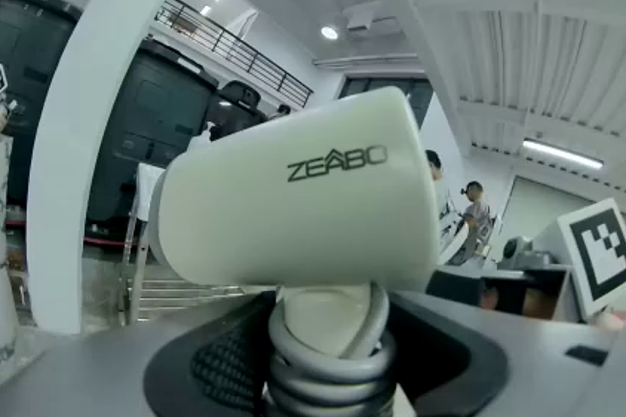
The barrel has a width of 7.2 centimeters.
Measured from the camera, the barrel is 8.1 centimeters away.
